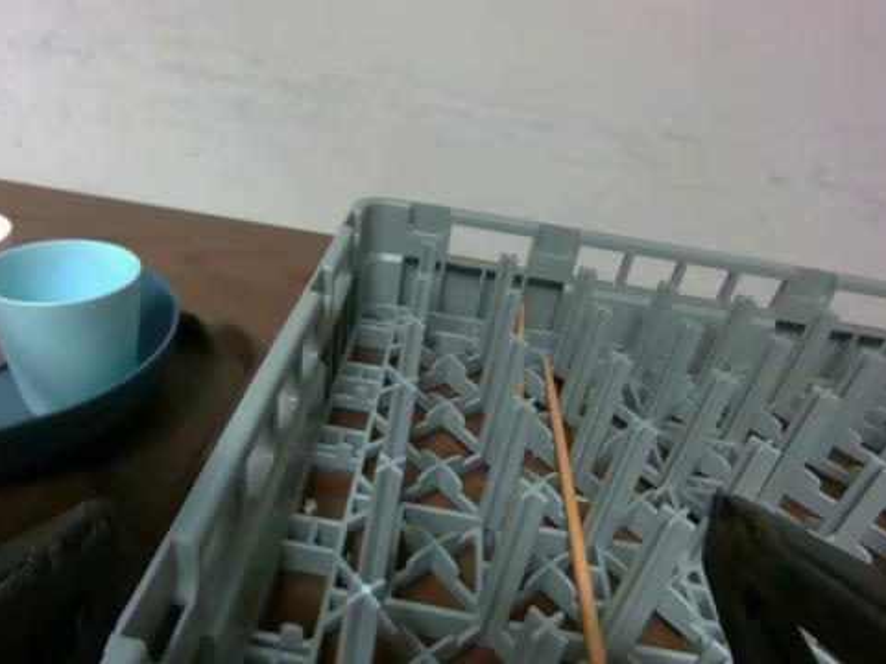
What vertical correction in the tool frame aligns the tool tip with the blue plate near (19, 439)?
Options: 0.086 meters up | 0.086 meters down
0.086 meters down
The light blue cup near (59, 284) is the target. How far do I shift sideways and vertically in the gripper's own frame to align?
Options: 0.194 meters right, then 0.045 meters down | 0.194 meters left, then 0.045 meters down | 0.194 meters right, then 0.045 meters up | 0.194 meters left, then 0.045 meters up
0.194 meters left, then 0.045 meters down
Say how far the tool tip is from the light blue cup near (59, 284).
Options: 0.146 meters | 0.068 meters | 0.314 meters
0.314 meters
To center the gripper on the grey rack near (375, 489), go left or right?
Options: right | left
left
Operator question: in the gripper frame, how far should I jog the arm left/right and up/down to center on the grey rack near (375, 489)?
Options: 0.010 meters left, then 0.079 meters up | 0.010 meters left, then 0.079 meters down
0.010 meters left, then 0.079 meters down
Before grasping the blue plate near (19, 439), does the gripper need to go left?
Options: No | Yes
Yes
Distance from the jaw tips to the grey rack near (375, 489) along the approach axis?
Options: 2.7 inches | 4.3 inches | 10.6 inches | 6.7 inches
4.3 inches
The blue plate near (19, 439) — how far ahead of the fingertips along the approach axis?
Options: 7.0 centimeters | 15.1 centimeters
15.1 centimeters
